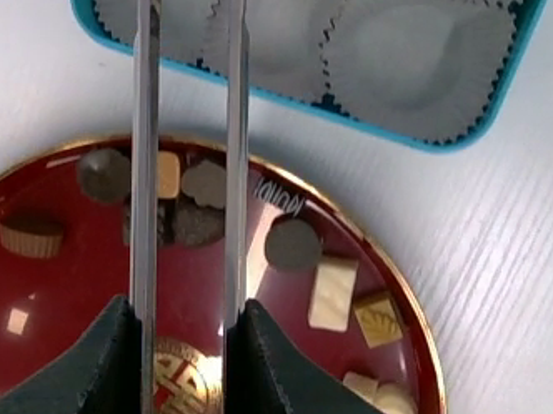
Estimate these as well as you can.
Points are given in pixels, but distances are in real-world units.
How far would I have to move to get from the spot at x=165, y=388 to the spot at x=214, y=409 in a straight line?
Estimated: 30 mm.

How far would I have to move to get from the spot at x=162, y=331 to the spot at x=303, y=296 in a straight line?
Estimated: 81 mm.

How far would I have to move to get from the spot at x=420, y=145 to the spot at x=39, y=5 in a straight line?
Estimated: 203 mm.

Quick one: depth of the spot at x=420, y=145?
Maybe 274 mm.

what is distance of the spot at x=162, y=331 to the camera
Roughly 354 mm.

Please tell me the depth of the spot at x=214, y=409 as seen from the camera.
Close to 361 mm.

